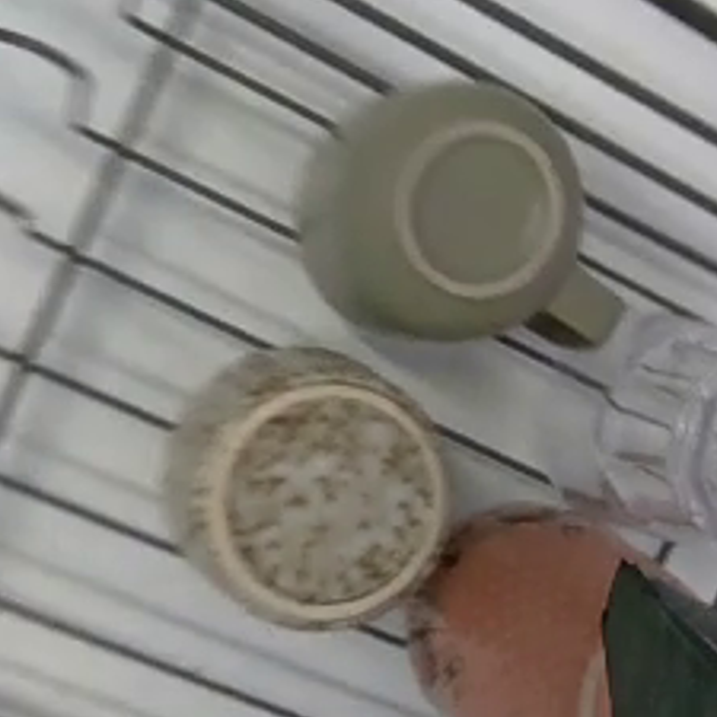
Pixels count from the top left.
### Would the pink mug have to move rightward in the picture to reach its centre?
No.

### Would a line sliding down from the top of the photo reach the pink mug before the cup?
No.

